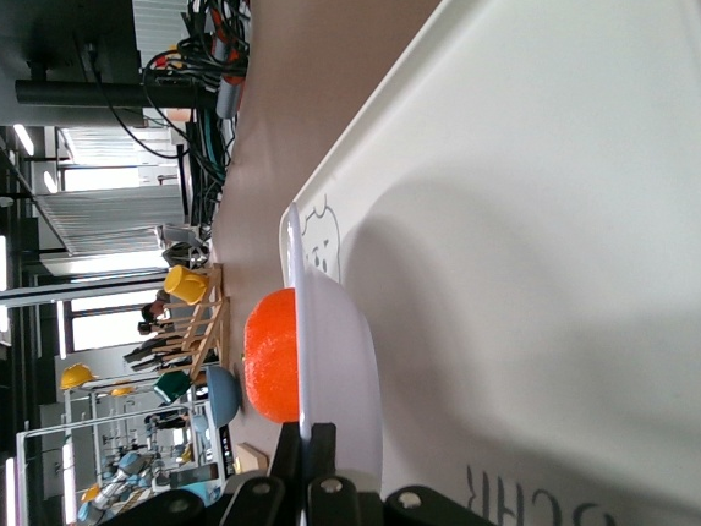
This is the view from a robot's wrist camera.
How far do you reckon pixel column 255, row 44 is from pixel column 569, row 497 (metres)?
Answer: 0.543 metres
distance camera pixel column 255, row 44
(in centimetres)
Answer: 54.6 centimetres
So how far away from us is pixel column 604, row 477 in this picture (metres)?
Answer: 0.141 metres
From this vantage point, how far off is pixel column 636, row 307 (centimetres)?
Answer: 12.7 centimetres
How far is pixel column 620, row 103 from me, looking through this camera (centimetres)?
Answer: 12.5 centimetres
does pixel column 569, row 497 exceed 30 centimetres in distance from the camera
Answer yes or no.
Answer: no
